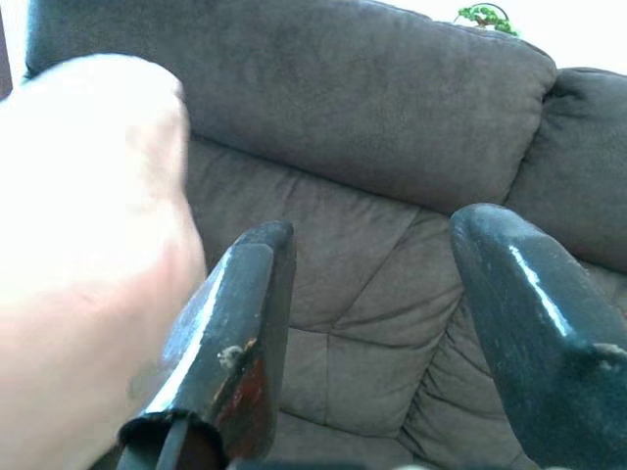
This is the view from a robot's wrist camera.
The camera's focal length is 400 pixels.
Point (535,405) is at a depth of 0.064 metres.
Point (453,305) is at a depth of 0.499 metres.
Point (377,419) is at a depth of 0.515 metres.
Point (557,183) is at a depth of 0.443 metres.
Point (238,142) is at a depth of 0.475 metres.
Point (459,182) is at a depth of 0.456 metres.
